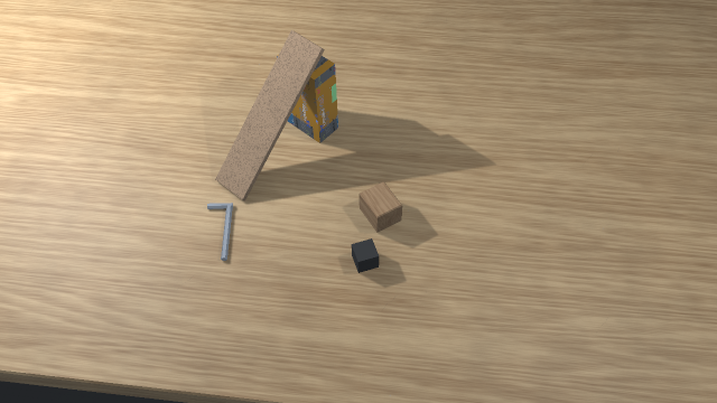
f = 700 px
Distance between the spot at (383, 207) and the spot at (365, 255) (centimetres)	6
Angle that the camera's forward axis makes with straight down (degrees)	36
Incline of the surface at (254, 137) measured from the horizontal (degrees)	42
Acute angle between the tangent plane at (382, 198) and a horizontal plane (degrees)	0
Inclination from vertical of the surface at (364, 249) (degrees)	90
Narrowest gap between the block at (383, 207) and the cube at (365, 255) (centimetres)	2
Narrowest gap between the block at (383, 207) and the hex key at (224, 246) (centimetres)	15
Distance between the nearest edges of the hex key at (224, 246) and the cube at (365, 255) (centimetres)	14
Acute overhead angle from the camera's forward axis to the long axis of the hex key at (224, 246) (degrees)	0
